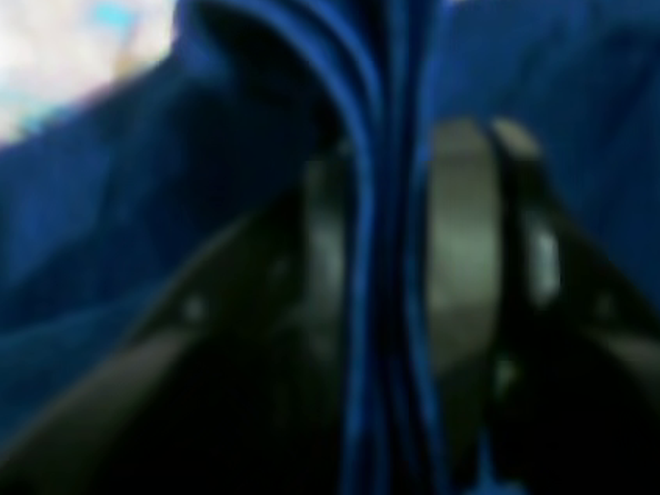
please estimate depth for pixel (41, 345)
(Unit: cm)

About 20.3 centimetres.

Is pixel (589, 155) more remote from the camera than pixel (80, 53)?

Yes.

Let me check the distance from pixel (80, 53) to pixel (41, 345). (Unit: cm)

About 8.6 centimetres.

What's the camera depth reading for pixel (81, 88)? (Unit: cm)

About 24.0 centimetres.

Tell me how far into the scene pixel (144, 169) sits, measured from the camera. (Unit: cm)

About 21.9 centimetres.

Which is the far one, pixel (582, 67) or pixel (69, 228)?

Pixel (582, 67).

